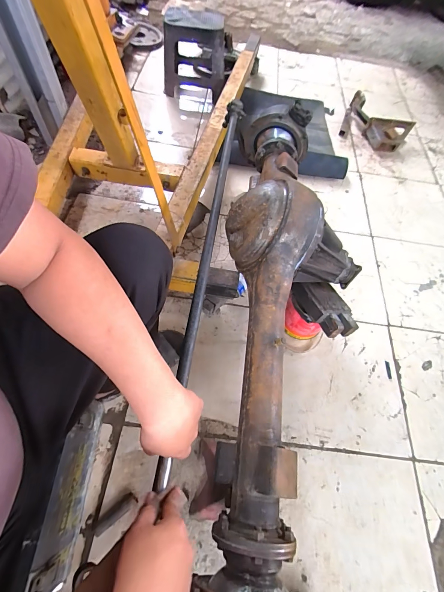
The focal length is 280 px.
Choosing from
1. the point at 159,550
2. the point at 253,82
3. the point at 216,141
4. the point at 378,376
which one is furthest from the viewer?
the point at 253,82

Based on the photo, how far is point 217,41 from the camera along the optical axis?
1.190 meters

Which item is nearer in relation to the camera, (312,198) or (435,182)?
(312,198)

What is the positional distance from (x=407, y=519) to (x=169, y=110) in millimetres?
1788

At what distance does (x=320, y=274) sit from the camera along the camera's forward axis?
2.362 feet

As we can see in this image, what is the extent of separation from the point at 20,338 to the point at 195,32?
142.9cm

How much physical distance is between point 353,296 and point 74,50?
98.8 cm

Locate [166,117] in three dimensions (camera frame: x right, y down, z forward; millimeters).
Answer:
(-275, -880, 1369)

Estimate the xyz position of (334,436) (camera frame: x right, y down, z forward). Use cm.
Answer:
(30.9, 38.7, 76.4)

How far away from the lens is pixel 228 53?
58.26 inches

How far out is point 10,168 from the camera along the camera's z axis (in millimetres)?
218

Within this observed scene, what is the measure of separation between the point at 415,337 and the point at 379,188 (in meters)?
0.661

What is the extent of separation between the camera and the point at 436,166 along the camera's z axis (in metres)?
1.220

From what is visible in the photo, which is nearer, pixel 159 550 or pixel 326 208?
pixel 159 550

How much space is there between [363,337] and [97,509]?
0.874 meters

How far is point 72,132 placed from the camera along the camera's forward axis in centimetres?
98.0

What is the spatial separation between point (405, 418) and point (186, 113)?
1657mm

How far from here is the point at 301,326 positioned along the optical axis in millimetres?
817

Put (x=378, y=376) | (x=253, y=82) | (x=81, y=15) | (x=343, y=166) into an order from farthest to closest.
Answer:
1. (x=253, y=82)
2. (x=343, y=166)
3. (x=378, y=376)
4. (x=81, y=15)

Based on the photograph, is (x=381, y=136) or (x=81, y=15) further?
(x=381, y=136)

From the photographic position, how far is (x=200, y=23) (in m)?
1.132

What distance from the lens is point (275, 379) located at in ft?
1.650

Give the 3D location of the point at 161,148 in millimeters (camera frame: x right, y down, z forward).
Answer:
(-275, -673, 1265)
